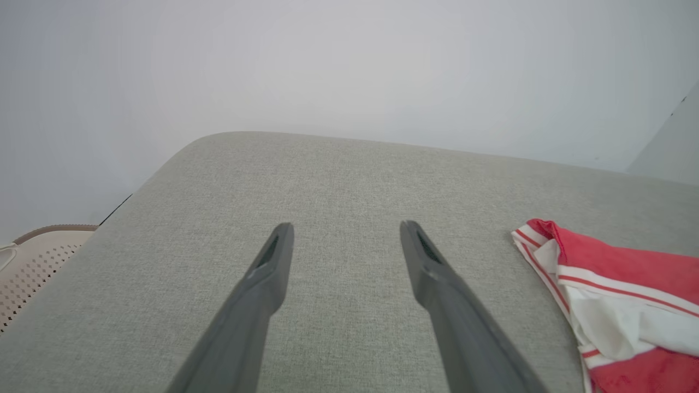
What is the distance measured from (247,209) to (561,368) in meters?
0.303

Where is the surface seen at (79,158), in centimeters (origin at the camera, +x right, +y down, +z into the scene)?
(-59.4, -6.3, 56.6)

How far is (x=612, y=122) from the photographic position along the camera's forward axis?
532 millimetres

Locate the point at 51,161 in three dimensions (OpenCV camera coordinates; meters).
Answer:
(-0.641, -0.054, 0.543)

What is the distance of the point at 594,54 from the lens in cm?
45.6

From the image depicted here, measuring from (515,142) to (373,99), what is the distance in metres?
0.326

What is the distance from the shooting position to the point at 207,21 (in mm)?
440

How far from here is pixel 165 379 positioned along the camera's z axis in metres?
0.165

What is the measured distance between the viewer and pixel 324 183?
0.332 meters

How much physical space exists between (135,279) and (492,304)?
0.298 metres

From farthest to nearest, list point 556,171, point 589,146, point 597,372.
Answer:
point 589,146
point 556,171
point 597,372

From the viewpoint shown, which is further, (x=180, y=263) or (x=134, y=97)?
(x=134, y=97)

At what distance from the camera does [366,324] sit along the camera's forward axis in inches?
7.88

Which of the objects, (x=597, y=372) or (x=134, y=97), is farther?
(x=134, y=97)

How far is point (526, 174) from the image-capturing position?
1.192ft

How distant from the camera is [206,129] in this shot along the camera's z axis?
0.553 m

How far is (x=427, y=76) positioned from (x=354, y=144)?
0.202m
